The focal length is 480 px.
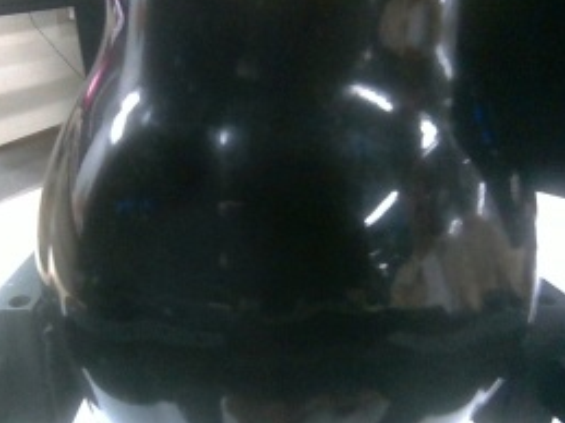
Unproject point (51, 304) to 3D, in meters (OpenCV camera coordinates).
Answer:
(-0.036, 0.015, 0.070)

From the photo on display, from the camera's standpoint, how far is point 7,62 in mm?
1360

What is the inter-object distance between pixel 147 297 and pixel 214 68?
3.0 cm

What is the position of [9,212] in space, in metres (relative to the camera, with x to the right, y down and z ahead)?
(-0.243, 0.001, 0.391)

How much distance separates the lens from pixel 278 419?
65mm

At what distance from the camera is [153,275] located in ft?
0.196

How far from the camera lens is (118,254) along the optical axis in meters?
0.060

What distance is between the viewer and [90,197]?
0.060 metres

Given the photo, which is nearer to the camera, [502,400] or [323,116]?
[323,116]

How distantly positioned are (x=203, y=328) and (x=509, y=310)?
1.60 inches

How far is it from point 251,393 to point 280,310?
0.51 inches

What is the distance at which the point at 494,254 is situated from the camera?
0.065 metres

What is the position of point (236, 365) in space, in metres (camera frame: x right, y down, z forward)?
(-0.006, 0.020, 0.062)

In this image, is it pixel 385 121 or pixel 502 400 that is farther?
pixel 502 400

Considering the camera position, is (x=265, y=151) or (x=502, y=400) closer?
(x=265, y=151)

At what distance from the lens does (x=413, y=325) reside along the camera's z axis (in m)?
0.062

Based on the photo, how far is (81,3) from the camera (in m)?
1.158

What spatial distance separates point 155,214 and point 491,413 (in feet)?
0.214

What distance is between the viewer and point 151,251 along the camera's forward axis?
5.9 centimetres

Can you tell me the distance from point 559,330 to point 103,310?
0.226 feet

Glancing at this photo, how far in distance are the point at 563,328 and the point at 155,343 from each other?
0.062 metres
